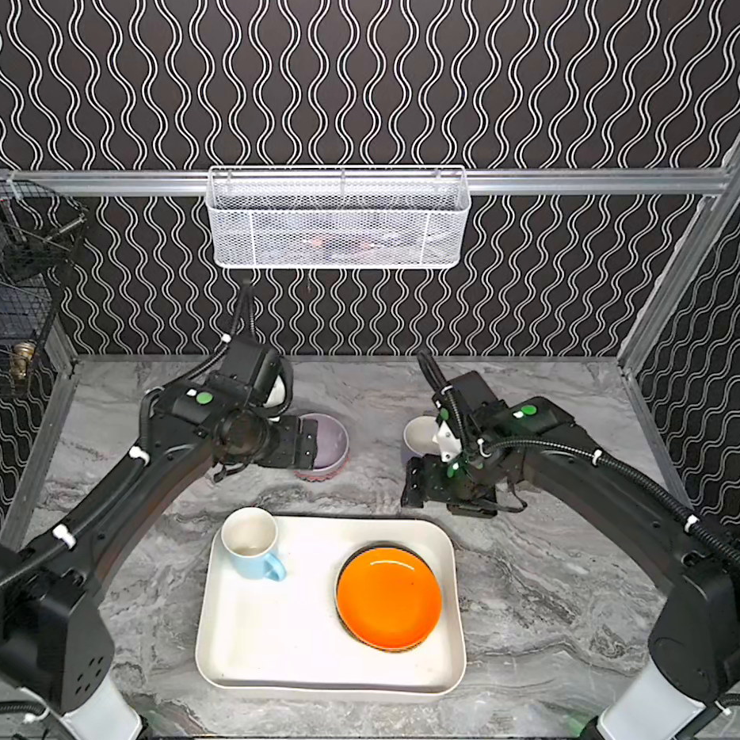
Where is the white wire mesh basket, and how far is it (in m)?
(337, 218), 0.617 m
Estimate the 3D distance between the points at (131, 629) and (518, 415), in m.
0.64
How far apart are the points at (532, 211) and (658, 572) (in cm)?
72.2
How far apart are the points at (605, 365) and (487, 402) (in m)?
0.68
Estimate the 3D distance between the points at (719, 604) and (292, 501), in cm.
66.8
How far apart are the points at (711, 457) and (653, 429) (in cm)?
17.2
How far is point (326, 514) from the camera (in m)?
1.00
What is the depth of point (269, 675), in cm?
83.9
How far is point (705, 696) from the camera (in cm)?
47.5
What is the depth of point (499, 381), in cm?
118.9
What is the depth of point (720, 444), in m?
0.98
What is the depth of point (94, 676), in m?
0.49
